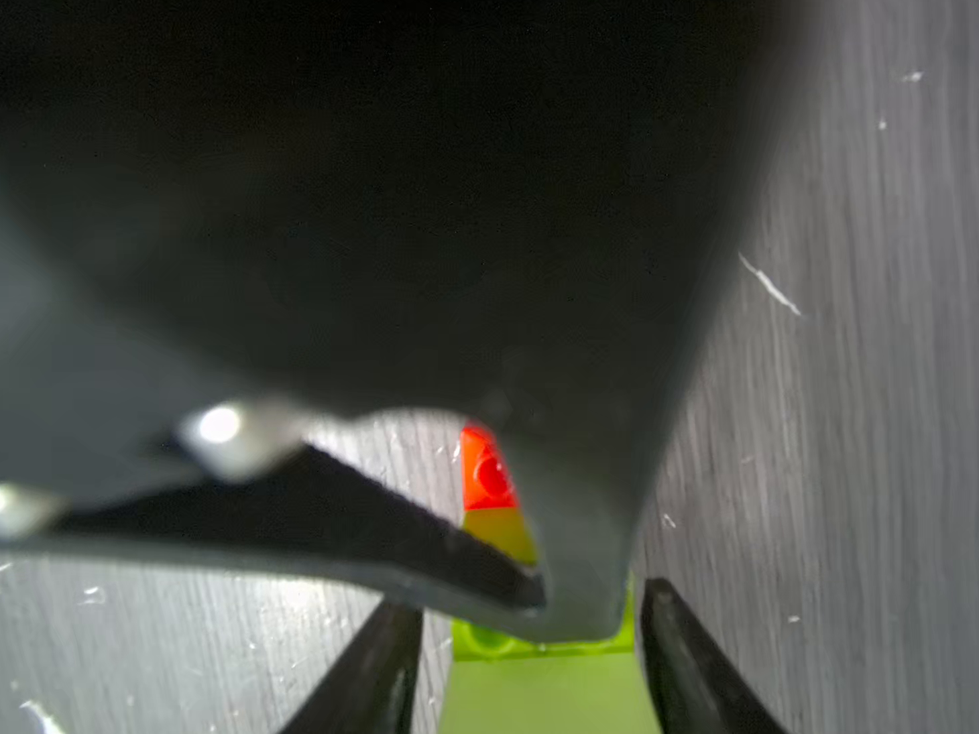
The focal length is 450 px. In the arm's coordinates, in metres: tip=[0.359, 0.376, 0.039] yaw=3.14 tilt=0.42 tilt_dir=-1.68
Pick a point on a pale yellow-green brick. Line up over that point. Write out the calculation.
Pale yellow-green brick: pixel (542, 696)
Where the gripper would land: (550, 599)
Offset right in the image ~ -0.003 m
Offset up in the image ~ 0.003 m
Image right, in the arm's axes = (cos(yaw), sin(yaw)) = (cos(3.14), sin(3.14)) = (-1.000, 0.002)
Image up, in the arm's axes = (-sin(yaw), cos(yaw)) = (-0.002, -1.000)
Move = offset right * image right + offset up * image up = -0.003 * (-1.000, 0.002) + 0.003 * (-0.002, -1.000) = (0.003, -0.003) m
Goal = tip + move = (0.359, 0.376) + (0.003, -0.003) = (0.362, 0.373) m
Distance to move = sqrt(0.003**2 + (-0.003)**2) = 0.004 m
Lined up before the move (within 0.02 m)? 0.004 < 0.02, so yes
